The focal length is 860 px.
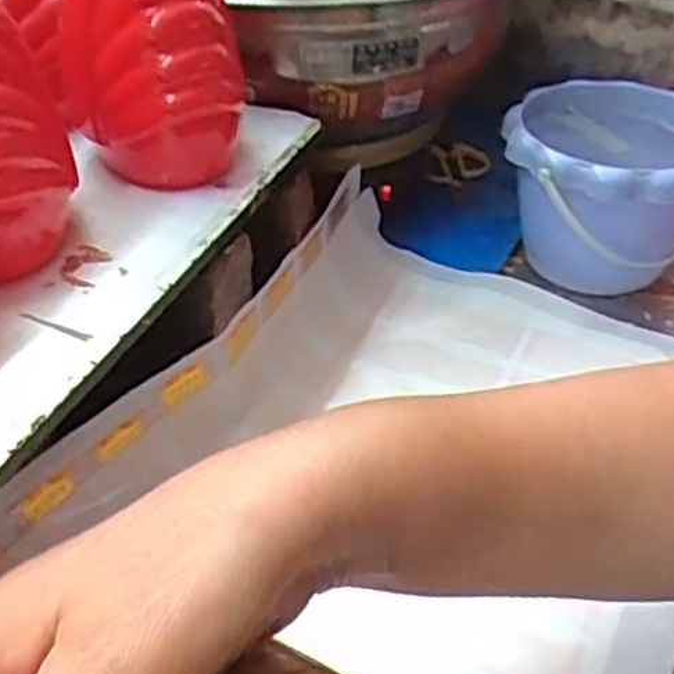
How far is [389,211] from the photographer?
0.682 m

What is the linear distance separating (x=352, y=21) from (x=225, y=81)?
0.123m

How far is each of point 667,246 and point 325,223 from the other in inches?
9.77

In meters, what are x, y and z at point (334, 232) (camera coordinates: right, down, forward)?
(-0.001, -0.073, 0.608)

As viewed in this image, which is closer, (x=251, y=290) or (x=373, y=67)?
(x=251, y=290)

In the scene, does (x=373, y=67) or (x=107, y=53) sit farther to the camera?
(x=373, y=67)

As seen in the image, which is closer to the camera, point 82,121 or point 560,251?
point 82,121

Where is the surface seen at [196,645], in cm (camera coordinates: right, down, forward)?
(-3.3, 7.2, 20.1)

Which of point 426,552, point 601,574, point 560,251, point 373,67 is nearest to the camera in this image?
point 426,552

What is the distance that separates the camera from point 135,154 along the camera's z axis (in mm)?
479

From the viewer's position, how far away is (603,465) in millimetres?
277

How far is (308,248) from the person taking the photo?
22.41 inches

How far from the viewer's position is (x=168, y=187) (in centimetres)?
49.4

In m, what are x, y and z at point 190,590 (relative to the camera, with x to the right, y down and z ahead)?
(-0.034, 0.059, 0.201)

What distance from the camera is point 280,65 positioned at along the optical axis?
552 millimetres

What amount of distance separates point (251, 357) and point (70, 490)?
0.127 meters

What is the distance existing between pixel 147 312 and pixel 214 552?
219 millimetres

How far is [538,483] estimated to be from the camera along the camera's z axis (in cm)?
26.4

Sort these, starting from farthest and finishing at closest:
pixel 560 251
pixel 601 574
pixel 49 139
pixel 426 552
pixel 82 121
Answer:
pixel 560 251 > pixel 82 121 > pixel 49 139 > pixel 601 574 > pixel 426 552

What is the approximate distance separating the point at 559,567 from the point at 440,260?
1.369 ft

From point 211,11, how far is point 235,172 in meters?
0.092

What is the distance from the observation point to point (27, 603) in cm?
21.2

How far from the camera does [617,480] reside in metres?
0.281
